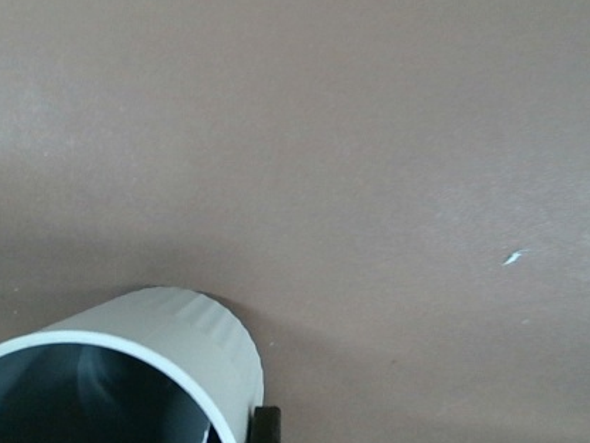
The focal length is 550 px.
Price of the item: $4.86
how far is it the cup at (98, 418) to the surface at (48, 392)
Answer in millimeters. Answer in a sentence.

The distance from the cup at (98, 418) to the surface at (48, 392) is 24 mm.

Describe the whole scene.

A white, cup-like object with a dark interior and ridges near its far end sits in the lower left corner, partly cut off by the frame. A small black piece shows beside it at the bottom edge. The rest of the view is a plain brownish surface with a small pale mark on the right.

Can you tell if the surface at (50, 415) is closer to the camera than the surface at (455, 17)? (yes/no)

yes

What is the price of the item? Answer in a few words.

$4.86

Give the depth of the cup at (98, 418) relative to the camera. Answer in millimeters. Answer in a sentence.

The z-distance from the camera to the cup at (98, 418) is 203 mm.

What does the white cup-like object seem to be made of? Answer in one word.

Plastic

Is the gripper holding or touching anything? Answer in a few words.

Can't tell for certain from this view

